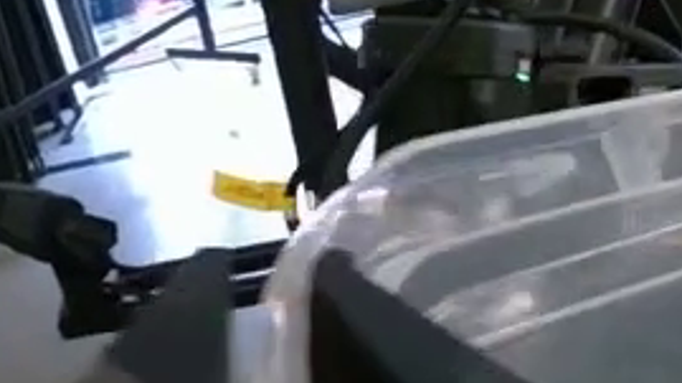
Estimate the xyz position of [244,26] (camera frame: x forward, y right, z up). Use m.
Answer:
(3.490, -0.418, 0.708)

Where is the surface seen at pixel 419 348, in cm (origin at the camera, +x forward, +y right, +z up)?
(8.0, 0.7, -1.4)

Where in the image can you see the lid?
[632,194]

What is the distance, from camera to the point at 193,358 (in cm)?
7.4

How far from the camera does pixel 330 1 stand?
1.100 m

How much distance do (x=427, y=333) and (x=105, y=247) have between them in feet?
2.372

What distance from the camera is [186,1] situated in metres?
3.423

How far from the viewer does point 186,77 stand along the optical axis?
342.2cm

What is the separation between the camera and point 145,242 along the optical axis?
2390mm

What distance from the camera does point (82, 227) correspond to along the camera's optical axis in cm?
73.8

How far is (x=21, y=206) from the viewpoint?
70.8 centimetres

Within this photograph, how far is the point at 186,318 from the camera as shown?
0.272 feet

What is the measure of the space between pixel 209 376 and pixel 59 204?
69.7cm
